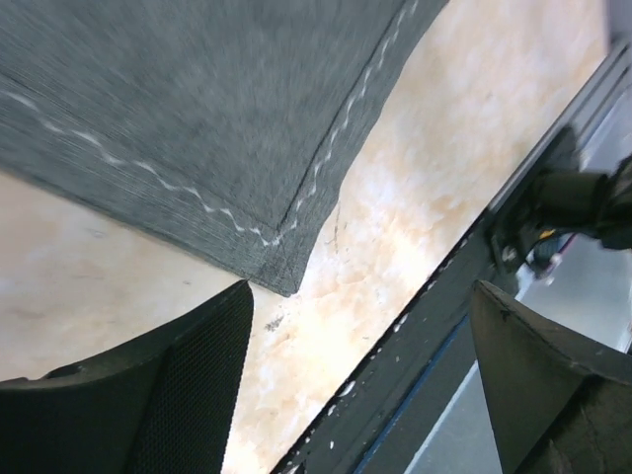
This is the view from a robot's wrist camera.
Question: how far in front of the tool tip is the cloth at (184, 111), along the approach
(Unit: metres)
Answer: ~0.086 metres

Question: The cloth at (184, 111) sideways from the fingers: how far, in metres?
Answer: left: 0.080 metres

